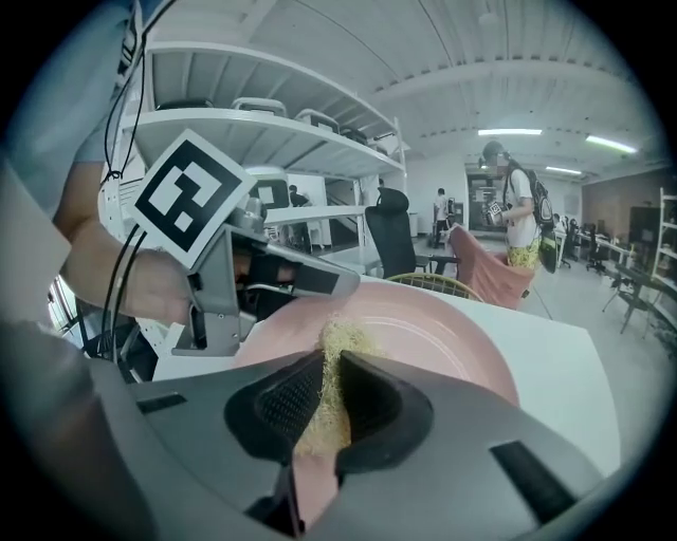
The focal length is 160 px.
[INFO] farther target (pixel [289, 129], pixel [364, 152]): pixel [364, 152]
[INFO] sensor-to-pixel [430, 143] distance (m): 2.88
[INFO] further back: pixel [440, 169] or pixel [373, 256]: pixel [440, 169]
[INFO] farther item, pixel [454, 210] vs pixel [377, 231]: pixel [454, 210]
